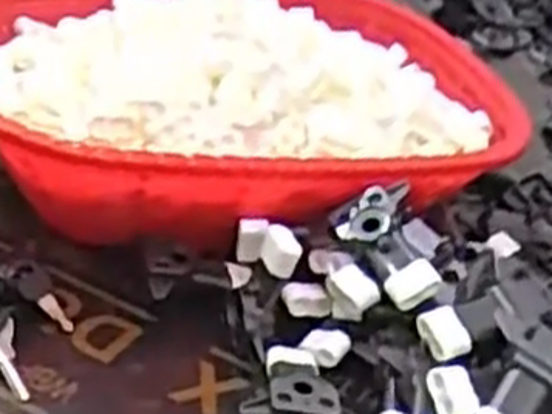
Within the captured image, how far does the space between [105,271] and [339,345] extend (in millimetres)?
129

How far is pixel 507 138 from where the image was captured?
2.252 ft

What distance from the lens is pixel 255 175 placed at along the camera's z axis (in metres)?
0.579

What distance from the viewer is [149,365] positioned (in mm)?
560

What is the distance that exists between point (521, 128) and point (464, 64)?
0.320 ft

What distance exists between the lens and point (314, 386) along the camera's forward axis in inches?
20.87

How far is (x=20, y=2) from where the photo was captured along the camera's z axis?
0.723 meters

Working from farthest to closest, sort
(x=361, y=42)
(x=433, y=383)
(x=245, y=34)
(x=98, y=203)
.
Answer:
(x=361, y=42), (x=245, y=34), (x=98, y=203), (x=433, y=383)

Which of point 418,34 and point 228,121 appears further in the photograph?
point 418,34

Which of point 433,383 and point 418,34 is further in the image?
point 418,34

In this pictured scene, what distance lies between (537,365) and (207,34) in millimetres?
284

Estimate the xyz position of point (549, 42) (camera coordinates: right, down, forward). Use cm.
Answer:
(25.0, -15.0, 105.8)

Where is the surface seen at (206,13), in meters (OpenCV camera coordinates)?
(-0.042, -0.117, 0.681)

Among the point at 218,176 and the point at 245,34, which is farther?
the point at 245,34

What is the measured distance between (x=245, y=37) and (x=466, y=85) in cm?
15.9

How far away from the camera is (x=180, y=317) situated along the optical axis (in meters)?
0.595

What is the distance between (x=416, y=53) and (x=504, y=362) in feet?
1.025

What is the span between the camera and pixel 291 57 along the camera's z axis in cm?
63.1

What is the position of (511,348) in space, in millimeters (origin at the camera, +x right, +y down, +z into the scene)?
(112, 68, 541)

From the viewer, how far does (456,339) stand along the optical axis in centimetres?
54.7

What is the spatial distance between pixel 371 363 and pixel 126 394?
129 mm

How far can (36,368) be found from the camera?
531mm

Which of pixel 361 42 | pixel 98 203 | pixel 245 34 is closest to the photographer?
pixel 98 203
